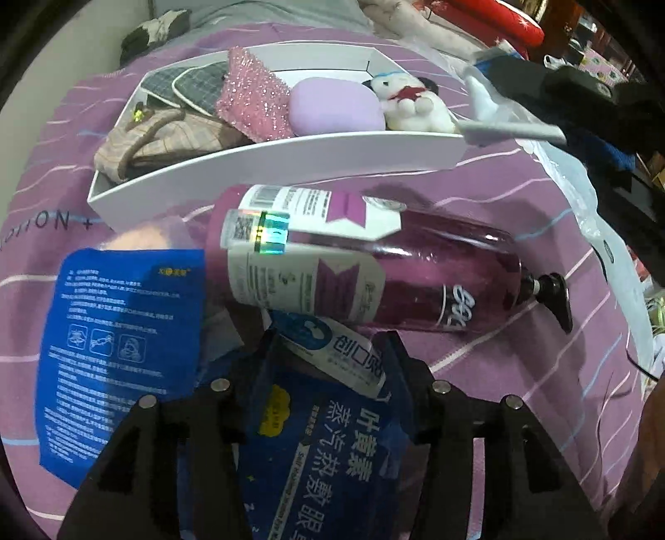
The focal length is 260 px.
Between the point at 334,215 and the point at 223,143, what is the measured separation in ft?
0.27

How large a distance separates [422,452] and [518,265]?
0.304ft

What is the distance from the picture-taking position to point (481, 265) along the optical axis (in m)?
0.09

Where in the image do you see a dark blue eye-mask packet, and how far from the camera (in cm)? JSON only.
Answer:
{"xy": [332, 448], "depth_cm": 7.9}

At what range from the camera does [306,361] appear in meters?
0.10

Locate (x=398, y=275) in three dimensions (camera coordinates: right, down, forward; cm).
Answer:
(2.4, 0.0, 8.8)

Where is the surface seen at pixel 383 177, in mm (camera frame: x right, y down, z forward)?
(36, -65, 160)

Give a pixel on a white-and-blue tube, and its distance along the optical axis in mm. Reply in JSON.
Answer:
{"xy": [353, 357], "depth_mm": 103}

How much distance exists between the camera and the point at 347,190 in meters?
0.15

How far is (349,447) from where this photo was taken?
0.08 meters

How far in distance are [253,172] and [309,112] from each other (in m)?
0.05

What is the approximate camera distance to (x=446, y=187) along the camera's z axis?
6.61 inches

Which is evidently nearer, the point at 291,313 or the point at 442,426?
the point at 442,426

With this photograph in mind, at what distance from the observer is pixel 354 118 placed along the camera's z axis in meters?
0.13

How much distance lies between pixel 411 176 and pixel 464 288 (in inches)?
4.23

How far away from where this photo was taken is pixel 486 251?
92 millimetres

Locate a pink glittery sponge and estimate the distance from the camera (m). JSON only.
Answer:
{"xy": [249, 96], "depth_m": 0.112}

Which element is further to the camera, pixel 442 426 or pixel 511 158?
pixel 511 158

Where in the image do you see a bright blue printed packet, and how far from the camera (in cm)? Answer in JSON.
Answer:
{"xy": [116, 344], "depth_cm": 7.8}

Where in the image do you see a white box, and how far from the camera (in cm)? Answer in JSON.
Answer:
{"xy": [290, 162], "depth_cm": 13.3}

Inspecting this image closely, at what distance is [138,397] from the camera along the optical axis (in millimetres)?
73

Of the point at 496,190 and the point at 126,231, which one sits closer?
the point at 126,231

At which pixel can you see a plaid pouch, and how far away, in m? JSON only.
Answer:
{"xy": [166, 141], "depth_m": 0.107}
